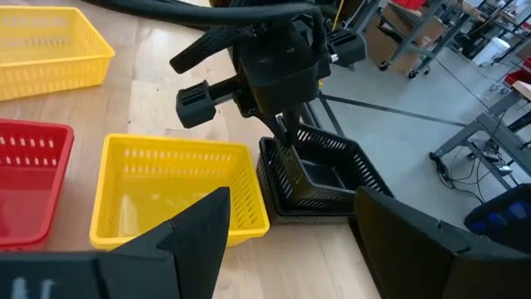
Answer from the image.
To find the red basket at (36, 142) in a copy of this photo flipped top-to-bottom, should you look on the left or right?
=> left
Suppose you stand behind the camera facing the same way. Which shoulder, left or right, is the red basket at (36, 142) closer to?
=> left
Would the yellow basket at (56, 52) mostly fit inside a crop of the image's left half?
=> yes
